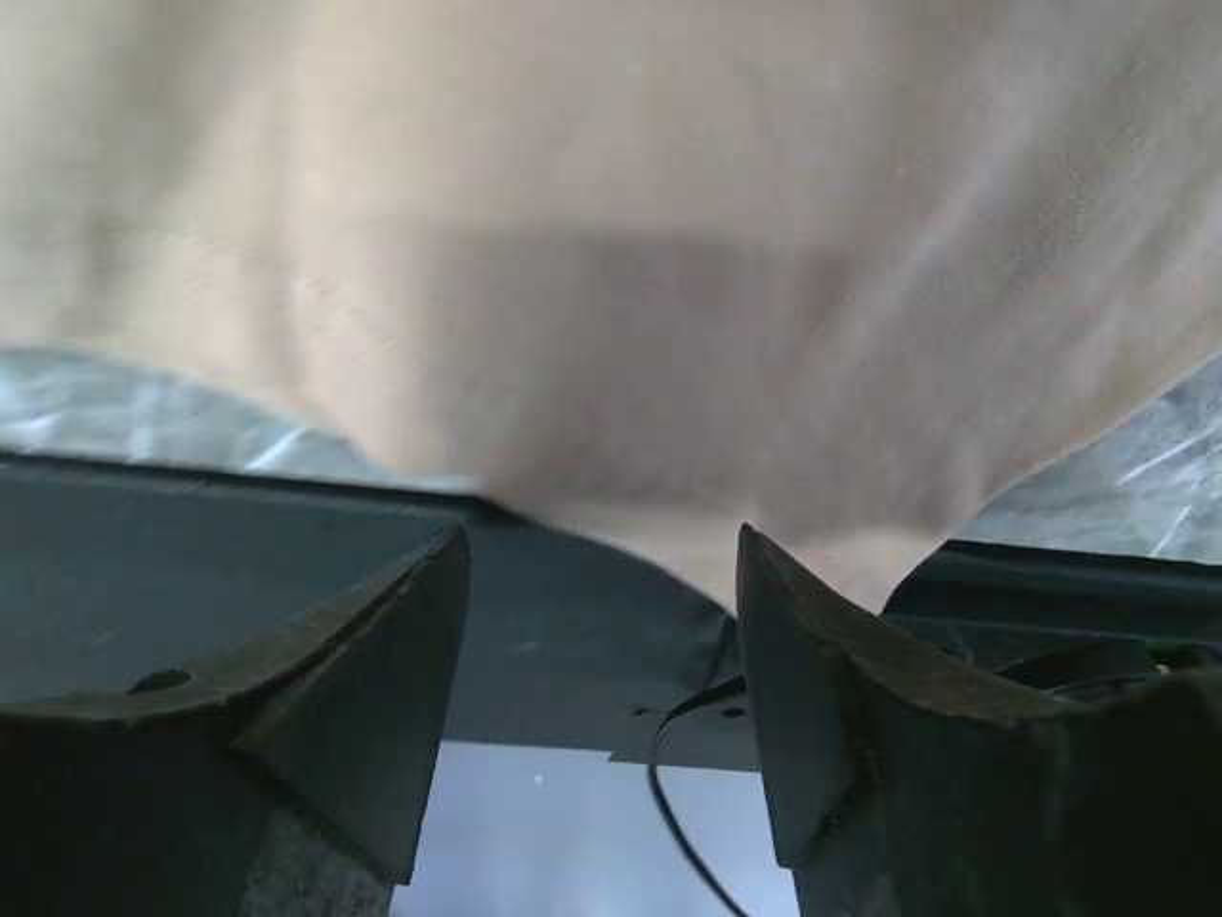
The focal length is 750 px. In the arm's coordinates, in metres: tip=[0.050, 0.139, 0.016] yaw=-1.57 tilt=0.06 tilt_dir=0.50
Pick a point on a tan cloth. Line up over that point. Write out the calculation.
Tan cloth: pixel (669, 272)
Going straight down, the gripper lands at: (601, 519)
Error right in the picture ≈ 0.012 m
Error up in the picture ≈ 0.058 m
Picture right, in the arm's axes = (cos(yaw), sin(yaw)) = (cos(-1.57), sin(-1.57)) = (0.001, -1.000)
Picture up, in the arm's axes = (-sin(yaw), cos(yaw)) = (1.000, 0.001)
Move = error right × picture right + error up × picture up = 0.012 × (0.001, -1.000) + 0.058 × (1.000, 0.001) = (0.058, -0.012) m
Goal = tip + move = (0.050, 0.139) + (0.058, -0.012) = (0.108, 0.127) m
Distance to move = √(0.058² + (-0.012)²) = 0.059 m
Lined up before moving (within 0.02 m)? 0.059 ≥ 0.02, so no
